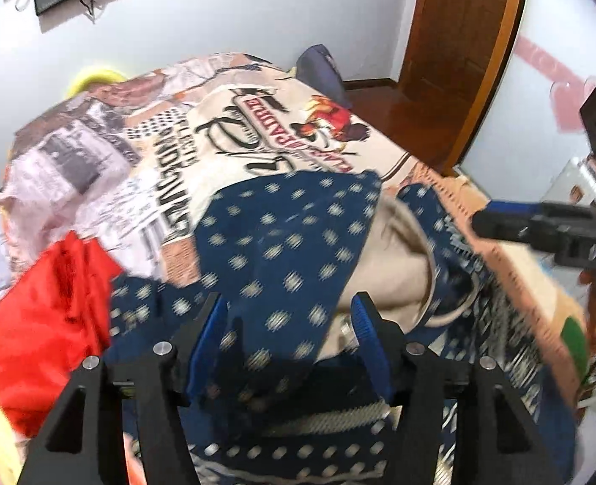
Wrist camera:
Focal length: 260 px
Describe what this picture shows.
A black and blue gripper is held over a crumpled dark patterned cloth on a bed with a printed cover, with a red cloth to the left and another gripper reaching in from the right.

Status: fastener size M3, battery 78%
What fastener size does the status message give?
The fastener size given is M3.

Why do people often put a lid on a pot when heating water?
A lid keeps the heat in, so the water boils sooner.

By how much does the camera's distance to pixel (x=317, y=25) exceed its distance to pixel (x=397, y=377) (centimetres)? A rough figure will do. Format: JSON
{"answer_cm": 107}

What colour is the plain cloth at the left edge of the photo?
Bright red.

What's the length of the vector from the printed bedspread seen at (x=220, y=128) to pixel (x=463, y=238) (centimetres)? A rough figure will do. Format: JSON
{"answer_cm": 39}

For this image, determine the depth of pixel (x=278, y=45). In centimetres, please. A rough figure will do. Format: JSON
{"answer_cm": 115}

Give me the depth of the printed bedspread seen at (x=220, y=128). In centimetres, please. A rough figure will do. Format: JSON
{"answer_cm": 39}

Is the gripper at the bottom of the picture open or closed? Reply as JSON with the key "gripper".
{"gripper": "open"}

